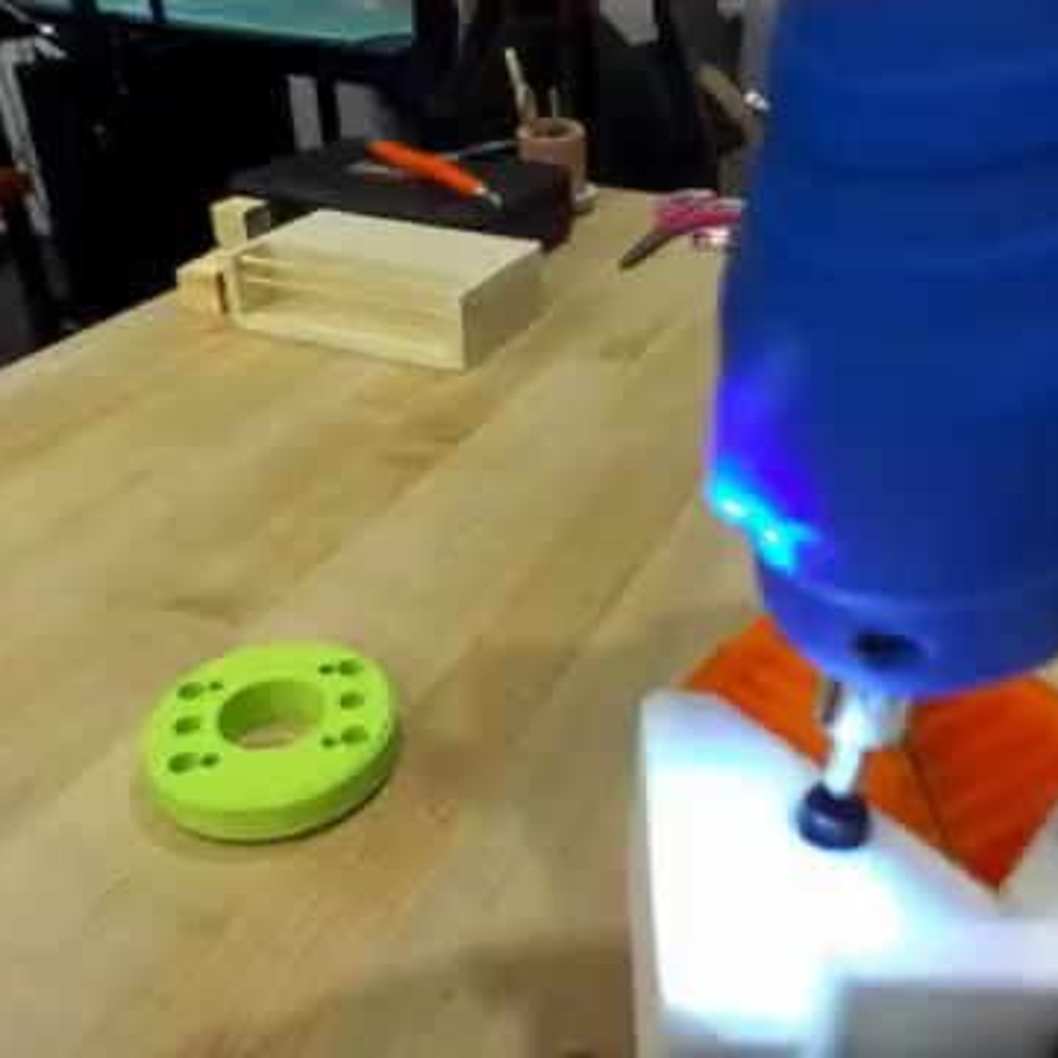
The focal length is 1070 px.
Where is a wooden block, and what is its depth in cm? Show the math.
Position in the image: (360, 283)
Edge pixels: (232, 266), (538, 311)
Apparent span = √((538 - 232)² + (311 - 266)²) = 309 px
Actual span ≈ 21.1 cm
Depth = focal length × actual span / apparent span = 1070 × 21.1 / 309 = 73.1 cm
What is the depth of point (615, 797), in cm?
38.0
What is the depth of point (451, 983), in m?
0.319
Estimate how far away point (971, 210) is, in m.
0.096
